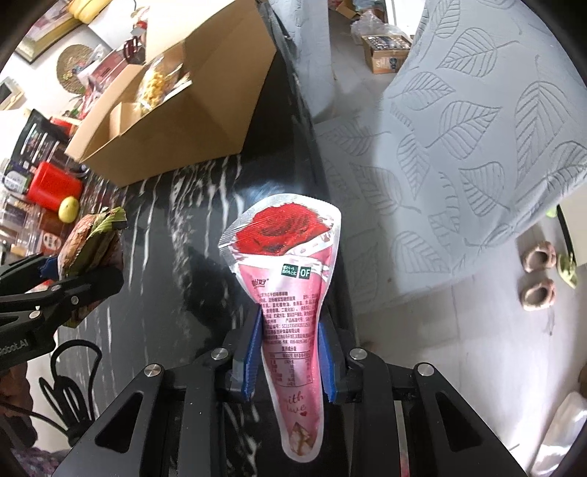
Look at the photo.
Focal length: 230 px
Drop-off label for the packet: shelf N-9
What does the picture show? A gripper with blue fingertips holds a pink cone-shaped packet over a black marbled surface, with a cardboard box, a second gripper and a grey leaf-patterned cloth nearby.
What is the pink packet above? A black marbled surface
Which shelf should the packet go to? Shelf N-9
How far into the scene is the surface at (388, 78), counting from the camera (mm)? It's about 1063 mm away.
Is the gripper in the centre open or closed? Closed
